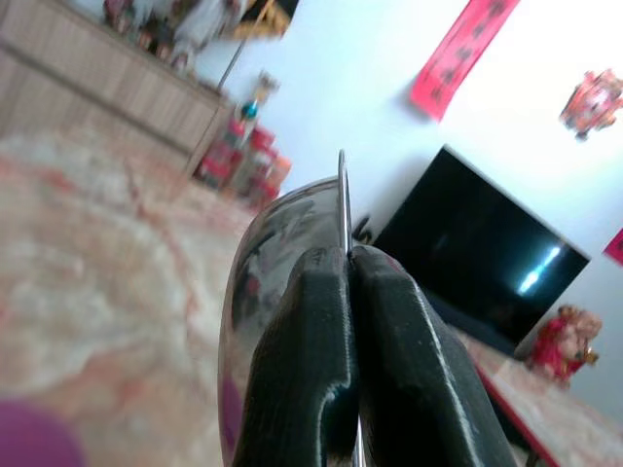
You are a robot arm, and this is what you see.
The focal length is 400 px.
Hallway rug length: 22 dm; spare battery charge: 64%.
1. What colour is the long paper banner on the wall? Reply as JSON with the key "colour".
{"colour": "pink"}
2. how far apart the spot at 283,234 and the surface at 81,109
114.0 cm
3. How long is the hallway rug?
22 dm
4. In terms of distance to the camera, which is greater: the spot at 283,234 or the surface at 172,225?
the surface at 172,225
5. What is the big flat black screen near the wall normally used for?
Watching TV or videos
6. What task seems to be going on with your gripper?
You seem to be gripping a shiny, curved object by its thin edge, perhaps to move it.
